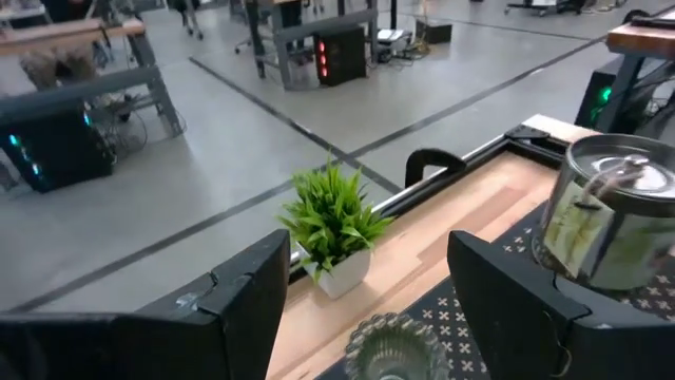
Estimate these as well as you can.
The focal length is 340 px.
> For a student exercise: find the displacement, in the gripper frame, from the fingertips to the lid. Answer in centimeters. No need to be exact. Write numbers in words.
right: seventeen centimetres; up: zero centimetres; forward: thirteen centimetres
> How far forward, along the gripper's axis, is the tin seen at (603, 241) from the tips of the jaws (centimeters)? No need to be exact. Write numbers in words.
nine centimetres
> In the left-right direction, how far is the tin from the fingers (centimeters)? No need to be exact. Write numbers in words.
right: fifteen centimetres
